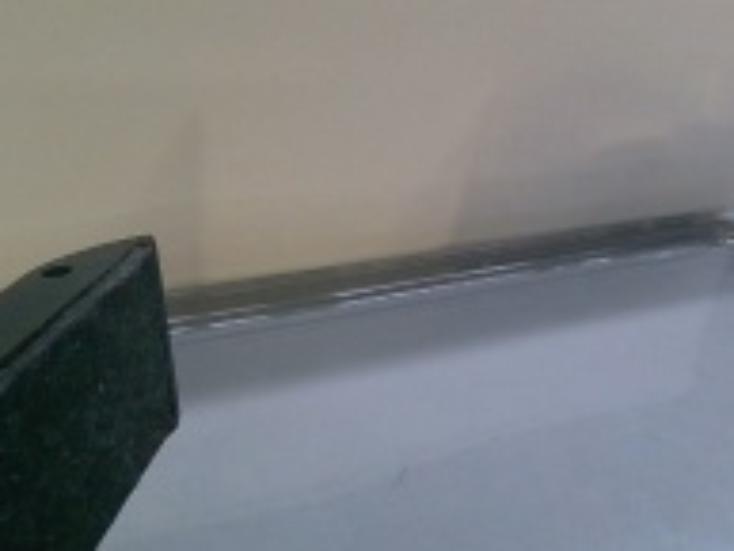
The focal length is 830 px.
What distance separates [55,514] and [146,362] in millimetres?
19

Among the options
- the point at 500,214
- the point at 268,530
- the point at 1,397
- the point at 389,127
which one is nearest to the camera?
the point at 1,397

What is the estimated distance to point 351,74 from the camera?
150 mm

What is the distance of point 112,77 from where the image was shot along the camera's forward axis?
5.40 inches

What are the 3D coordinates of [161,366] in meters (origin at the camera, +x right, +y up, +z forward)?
(-0.021, -0.009, 0.090)

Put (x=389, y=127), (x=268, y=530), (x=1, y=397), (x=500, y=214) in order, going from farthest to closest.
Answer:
(x=500, y=214), (x=389, y=127), (x=268, y=530), (x=1, y=397)

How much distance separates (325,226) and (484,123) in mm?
40

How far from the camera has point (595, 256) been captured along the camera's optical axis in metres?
0.205

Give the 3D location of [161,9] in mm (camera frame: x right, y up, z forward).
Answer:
(-31, 41, 131)

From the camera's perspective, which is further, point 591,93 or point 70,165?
point 591,93

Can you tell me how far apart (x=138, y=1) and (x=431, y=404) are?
0.089 meters

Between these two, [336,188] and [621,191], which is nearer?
[336,188]

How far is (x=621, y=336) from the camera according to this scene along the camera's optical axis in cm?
18.5

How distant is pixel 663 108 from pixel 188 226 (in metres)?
0.109

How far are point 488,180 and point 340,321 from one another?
4.5cm

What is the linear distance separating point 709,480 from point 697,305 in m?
0.053

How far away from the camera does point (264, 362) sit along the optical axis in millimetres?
168

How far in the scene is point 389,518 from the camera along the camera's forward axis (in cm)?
14.4

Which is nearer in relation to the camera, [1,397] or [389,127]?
[1,397]

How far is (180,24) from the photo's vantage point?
13.4cm

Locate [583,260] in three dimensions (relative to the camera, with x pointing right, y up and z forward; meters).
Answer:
(0.055, 0.004, 0.204)

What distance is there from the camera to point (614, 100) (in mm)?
177

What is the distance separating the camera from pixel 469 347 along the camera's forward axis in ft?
0.581
